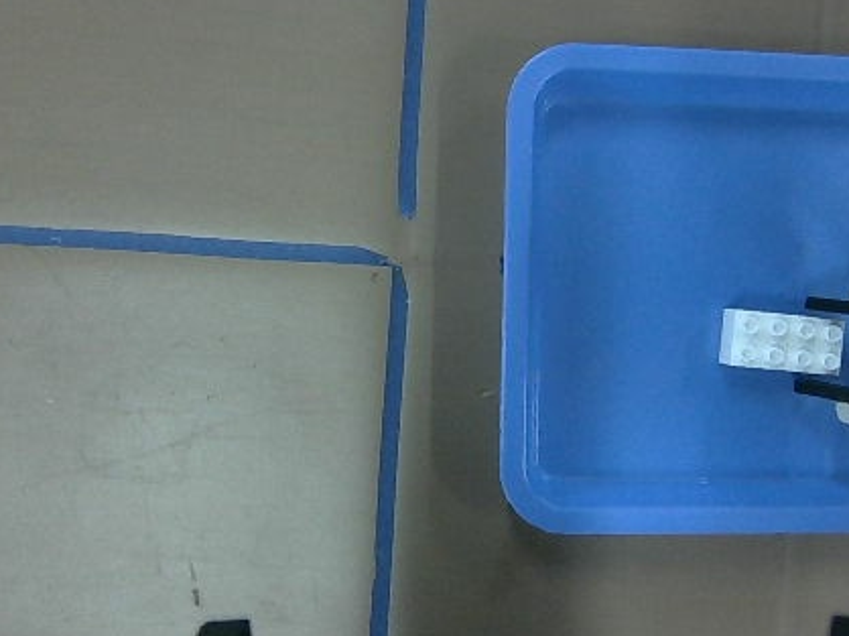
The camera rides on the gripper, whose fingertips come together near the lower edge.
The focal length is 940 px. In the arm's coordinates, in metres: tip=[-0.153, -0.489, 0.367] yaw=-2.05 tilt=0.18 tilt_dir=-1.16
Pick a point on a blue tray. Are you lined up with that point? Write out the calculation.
Blue tray: pixel (691, 183)
Spot straight below the gripper: (427, 408)
Error right in the picture ≈ 0.156 m
Error up in the picture ≈ 0.126 m
Picture right, in the arm's axes = (cos(yaw), sin(yaw)) = (cos(-2.05), sin(-2.05)) = (-0.461, -0.887)
Picture up, in the arm's axes = (-sin(yaw), cos(yaw)) = (0.887, -0.461)
Move = error right × picture right + error up × picture up = 0.156 × (-0.461, -0.887) + 0.126 × (0.887, -0.461) = (0.040, -0.196) m
Target = tip + move = (-0.153, -0.489) + (0.040, -0.196) = (-0.113, -0.685) m
Distance to move = √(0.040² + (-0.196)²) = 0.200 m
Lined up (within 0.02 m)? 0.200 ≥ 0.02, so no
